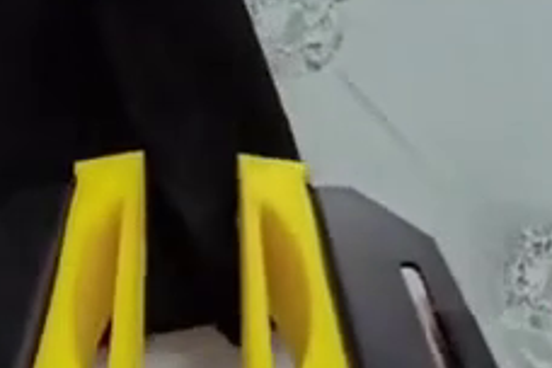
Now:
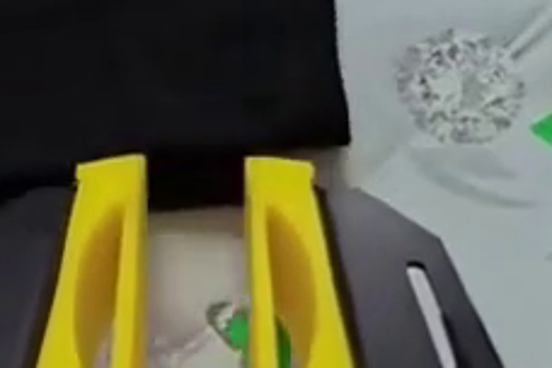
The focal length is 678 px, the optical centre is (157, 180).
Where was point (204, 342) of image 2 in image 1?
out of view
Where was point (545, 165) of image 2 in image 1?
out of view
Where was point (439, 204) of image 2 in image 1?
out of view
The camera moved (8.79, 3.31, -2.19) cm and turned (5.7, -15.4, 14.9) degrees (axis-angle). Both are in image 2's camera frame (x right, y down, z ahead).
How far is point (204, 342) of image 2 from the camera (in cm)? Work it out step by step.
Match in image 1: out of view, so can't triangulate
Depth ≈ 16.5 cm
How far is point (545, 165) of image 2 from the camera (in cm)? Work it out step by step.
Match in image 1: out of view, so can't triangulate
Depth ≈ 15.8 cm
